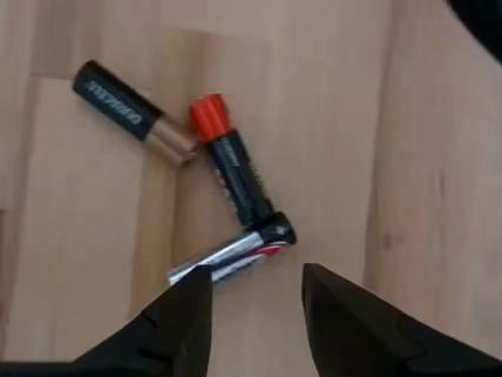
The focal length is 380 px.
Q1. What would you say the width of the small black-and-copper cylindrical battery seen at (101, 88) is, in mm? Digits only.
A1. 12

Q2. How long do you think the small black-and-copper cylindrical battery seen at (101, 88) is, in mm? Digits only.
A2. 49

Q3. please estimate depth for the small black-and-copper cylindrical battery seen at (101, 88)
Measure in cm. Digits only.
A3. 13.1

